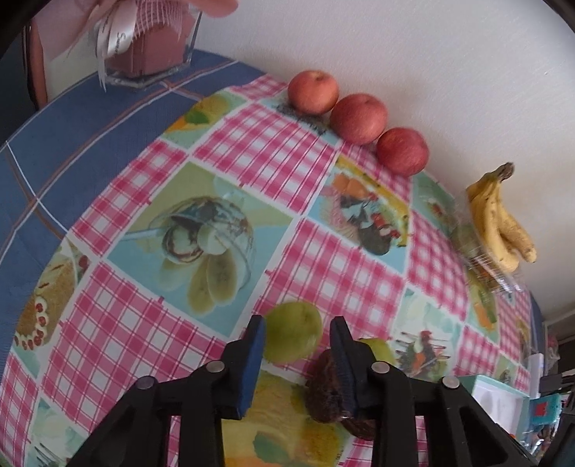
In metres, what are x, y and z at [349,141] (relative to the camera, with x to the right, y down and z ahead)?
(0.082, -0.126, 0.299)

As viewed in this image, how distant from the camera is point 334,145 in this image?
28.3 cm

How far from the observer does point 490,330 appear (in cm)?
23.4

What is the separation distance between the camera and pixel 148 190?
17.7 cm

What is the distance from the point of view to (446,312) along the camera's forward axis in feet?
0.71

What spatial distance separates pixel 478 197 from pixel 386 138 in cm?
15.1

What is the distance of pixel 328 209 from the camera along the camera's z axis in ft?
0.72

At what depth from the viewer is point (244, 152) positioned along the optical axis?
0.721 ft

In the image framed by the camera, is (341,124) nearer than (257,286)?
No

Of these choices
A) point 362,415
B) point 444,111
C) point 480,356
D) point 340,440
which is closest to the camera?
point 362,415

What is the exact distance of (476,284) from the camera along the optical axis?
26.7 cm

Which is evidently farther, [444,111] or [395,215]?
[444,111]

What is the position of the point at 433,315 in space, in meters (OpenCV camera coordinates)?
(0.157, 0.084, 0.210)

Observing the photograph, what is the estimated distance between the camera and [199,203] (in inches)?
7.34

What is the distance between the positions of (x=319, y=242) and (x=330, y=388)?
119mm

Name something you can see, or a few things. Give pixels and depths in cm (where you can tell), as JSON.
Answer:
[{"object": "green fruit", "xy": [291, 335], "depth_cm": 11.6}, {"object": "pink-wrapped glass vase", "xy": [148, 47]}]

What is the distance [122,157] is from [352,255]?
24.1 cm

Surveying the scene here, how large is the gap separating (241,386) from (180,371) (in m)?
0.09
